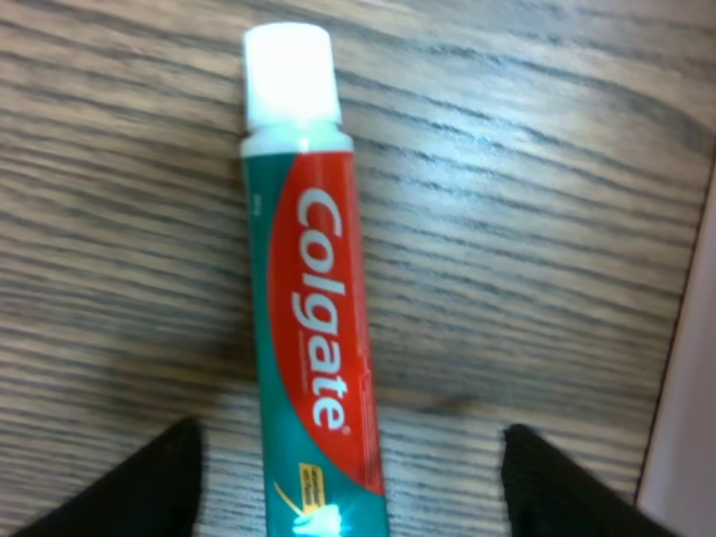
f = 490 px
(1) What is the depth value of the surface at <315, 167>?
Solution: approximately 8.6 centimetres
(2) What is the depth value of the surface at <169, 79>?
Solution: approximately 10.2 centimetres
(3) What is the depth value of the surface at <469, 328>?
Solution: approximately 11.2 centimetres
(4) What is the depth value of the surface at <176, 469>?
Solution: approximately 8.0 centimetres
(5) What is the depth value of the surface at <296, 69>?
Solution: approximately 8.7 centimetres
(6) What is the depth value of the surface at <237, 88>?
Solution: approximately 10.3 centimetres
